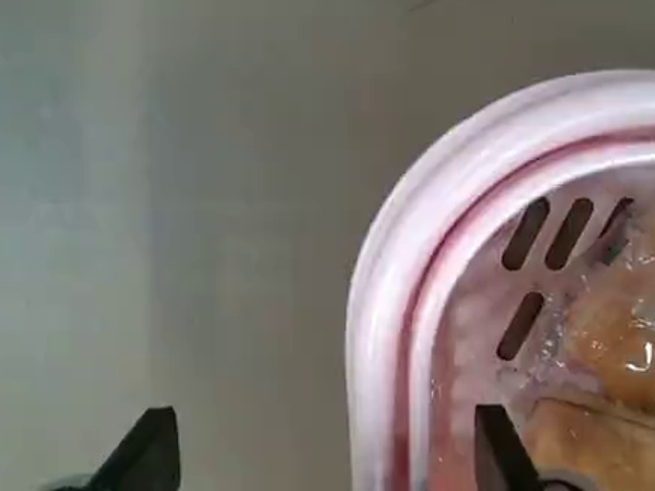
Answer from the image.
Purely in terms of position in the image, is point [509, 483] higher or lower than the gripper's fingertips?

lower

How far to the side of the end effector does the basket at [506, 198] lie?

right: 4.5cm

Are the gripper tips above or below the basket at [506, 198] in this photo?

below

